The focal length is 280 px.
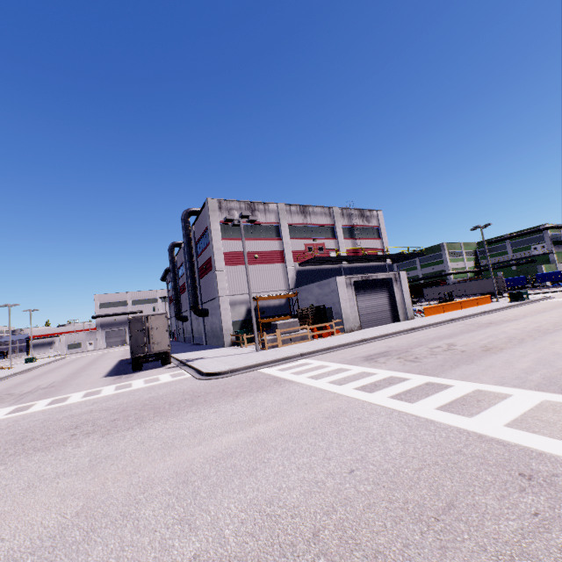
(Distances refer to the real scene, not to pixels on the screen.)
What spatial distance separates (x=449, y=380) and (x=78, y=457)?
1011cm

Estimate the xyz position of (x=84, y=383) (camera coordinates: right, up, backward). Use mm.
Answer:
(-12965, -6758, -18562)

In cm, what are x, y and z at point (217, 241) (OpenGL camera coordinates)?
(-636, 399, -2809)

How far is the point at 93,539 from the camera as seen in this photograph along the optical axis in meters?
3.88

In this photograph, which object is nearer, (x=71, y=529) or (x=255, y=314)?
(x=71, y=529)

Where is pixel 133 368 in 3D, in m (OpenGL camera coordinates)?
(-10.79, -6.37, -20.50)

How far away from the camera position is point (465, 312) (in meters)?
27.6

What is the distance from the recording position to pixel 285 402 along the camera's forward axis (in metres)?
8.59

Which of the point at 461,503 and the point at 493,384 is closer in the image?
the point at 461,503

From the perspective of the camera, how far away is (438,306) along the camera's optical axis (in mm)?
29891

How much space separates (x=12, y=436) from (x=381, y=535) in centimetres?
1164

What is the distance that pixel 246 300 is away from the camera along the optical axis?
28.7 meters

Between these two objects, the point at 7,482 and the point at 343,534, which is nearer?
the point at 343,534

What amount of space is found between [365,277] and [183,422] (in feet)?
69.7

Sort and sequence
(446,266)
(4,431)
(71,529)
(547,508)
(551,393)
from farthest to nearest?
(446,266) > (4,431) > (551,393) > (71,529) > (547,508)

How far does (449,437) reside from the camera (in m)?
5.20

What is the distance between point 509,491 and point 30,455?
33.9 ft

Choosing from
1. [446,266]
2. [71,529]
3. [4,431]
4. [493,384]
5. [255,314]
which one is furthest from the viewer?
[446,266]

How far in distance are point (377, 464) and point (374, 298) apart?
75.3 feet

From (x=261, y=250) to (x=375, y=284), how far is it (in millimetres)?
12249

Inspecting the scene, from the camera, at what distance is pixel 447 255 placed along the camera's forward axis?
75.0 meters

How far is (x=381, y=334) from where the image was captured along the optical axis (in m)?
19.7

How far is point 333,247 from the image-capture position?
3519 cm
